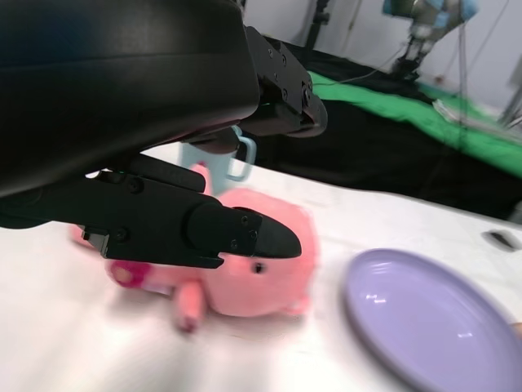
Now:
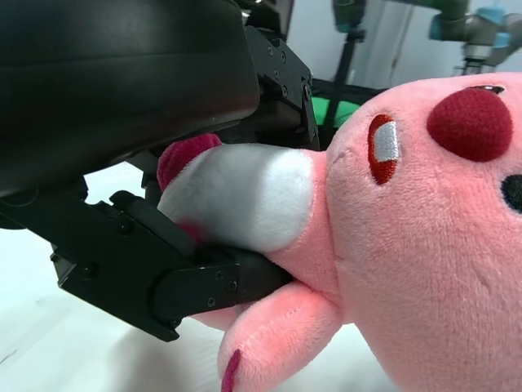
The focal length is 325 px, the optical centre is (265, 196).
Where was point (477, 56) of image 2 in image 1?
[419, 36]
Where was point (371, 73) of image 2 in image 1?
[329, 34]
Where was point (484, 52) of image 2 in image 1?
[426, 32]
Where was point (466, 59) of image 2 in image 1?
[410, 36]
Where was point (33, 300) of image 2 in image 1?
hidden
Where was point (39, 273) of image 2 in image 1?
hidden
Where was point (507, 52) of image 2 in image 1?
[445, 31]
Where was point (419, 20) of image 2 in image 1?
out of view
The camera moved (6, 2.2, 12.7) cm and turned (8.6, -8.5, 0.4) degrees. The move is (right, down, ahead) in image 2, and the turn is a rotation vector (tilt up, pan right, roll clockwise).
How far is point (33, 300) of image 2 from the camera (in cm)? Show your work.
Same point in image 1: hidden, so can't triangulate
Estimated depth ≈ 23.3 cm
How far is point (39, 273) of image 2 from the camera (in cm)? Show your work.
Same point in image 1: hidden, so can't triangulate
Estimated depth ≈ 25.8 cm
